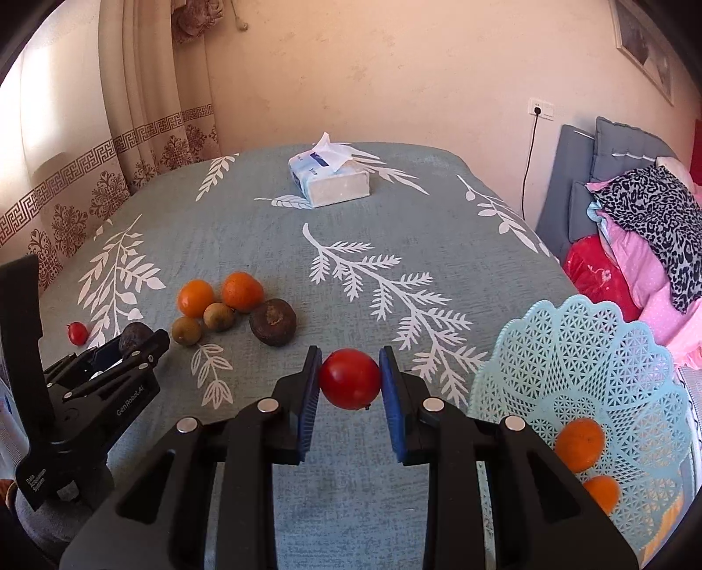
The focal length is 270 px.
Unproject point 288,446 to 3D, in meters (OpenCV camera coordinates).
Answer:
(-0.017, 0.045, 0.066)

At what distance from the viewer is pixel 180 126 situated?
0.612m

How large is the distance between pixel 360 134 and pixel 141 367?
1.151 meters

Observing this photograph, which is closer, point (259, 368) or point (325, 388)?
point (325, 388)

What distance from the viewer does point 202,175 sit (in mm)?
478

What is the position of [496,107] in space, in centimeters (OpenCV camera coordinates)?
(68.0, -82.8, 89.5)

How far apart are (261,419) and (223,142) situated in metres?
1.258

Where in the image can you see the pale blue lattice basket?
(583, 350)

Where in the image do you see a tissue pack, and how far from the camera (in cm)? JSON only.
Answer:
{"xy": [329, 178], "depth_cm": 34.5}

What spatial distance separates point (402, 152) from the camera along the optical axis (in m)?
0.496

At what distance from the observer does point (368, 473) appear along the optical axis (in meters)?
0.140

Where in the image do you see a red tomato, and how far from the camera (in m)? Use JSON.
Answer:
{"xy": [350, 379], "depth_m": 0.109}

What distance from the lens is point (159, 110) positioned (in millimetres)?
541

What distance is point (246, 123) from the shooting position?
0.945 metres

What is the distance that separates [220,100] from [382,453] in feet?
4.198

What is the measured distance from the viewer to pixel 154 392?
11.9cm

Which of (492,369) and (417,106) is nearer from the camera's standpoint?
(492,369)

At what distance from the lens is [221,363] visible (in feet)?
0.658

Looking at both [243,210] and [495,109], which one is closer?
[243,210]

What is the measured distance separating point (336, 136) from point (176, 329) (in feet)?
3.505
